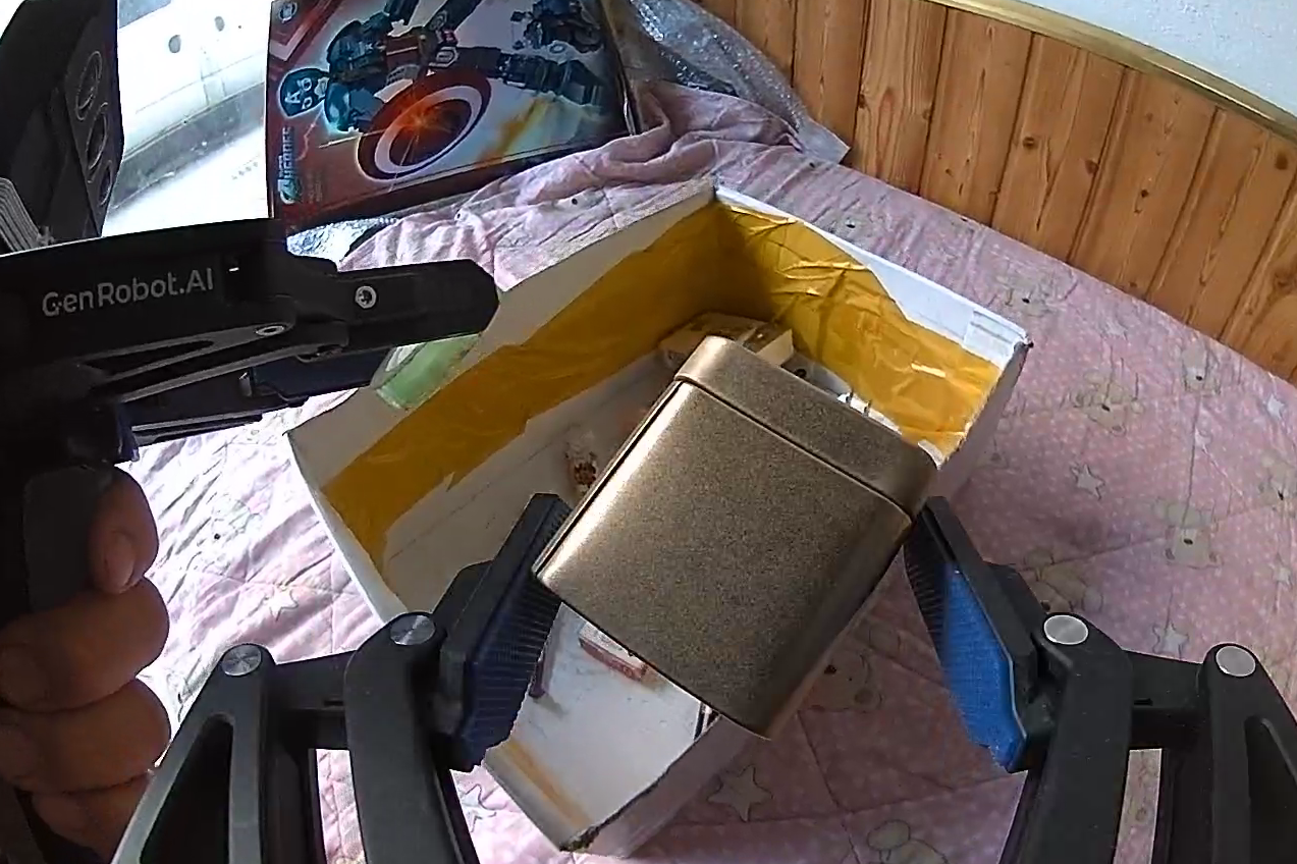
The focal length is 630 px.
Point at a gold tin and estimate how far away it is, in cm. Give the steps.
Pixel: (752, 507)
Edge pixels: (622, 449), (859, 607)
Apparent span = √((859 - 622)² + (607 - 449)²) = 285 px
Physical span ≈ 4.3 cm
Distance from the camera = focal length · physical span / apparent span = 630 · 4.3 / 285 = 9.5 cm
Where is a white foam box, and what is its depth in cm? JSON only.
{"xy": [419, 485], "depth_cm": 31.8}
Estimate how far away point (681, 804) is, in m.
0.21
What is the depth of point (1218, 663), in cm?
5.8
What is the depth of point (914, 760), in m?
0.25
